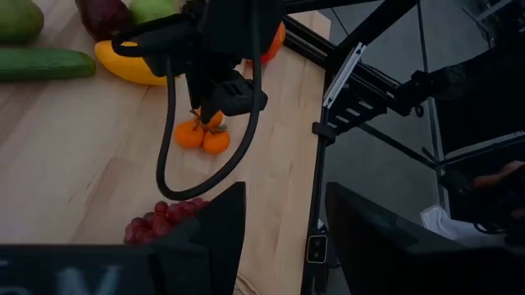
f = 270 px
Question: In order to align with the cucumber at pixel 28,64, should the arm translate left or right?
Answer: Left

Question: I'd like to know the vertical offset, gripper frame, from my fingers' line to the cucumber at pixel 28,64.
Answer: Up 44 mm

